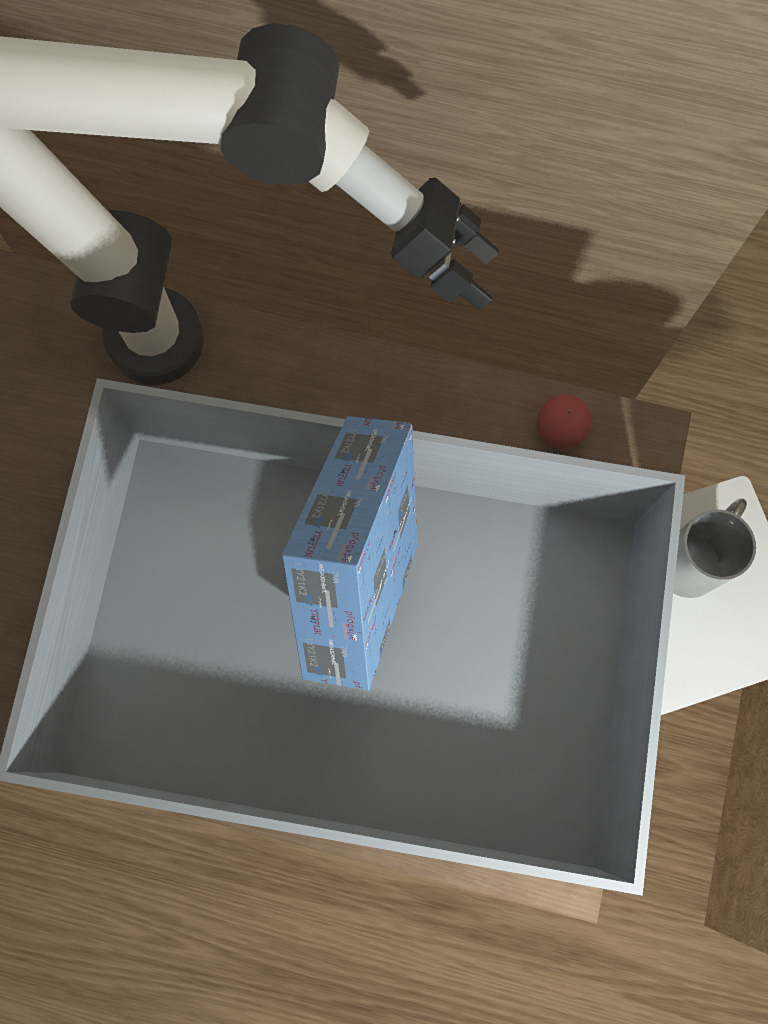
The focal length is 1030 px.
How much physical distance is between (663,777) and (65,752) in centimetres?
104.9

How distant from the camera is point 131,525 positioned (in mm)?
1182

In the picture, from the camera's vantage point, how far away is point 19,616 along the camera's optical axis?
45.59 inches

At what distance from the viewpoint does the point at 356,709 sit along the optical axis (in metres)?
1.133

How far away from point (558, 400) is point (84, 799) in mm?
1081

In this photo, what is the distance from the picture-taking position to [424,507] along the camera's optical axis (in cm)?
119.0

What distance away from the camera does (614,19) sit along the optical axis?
0.936 meters

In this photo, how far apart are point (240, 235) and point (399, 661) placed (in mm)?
717

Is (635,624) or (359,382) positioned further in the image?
(359,382)

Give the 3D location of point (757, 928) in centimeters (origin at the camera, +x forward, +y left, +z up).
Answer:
(147.2, -53.3, -59.4)

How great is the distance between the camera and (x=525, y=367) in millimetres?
1712

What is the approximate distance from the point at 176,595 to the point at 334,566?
38.3cm

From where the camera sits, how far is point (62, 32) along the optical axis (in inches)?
45.49

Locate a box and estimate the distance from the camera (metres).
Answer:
(353, 552), 0.839 metres

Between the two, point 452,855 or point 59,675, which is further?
point 59,675

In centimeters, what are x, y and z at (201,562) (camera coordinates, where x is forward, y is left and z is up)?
(117.2, 20.7, -5.7)

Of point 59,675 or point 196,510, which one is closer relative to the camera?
point 59,675

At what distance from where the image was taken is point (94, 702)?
44.56 inches
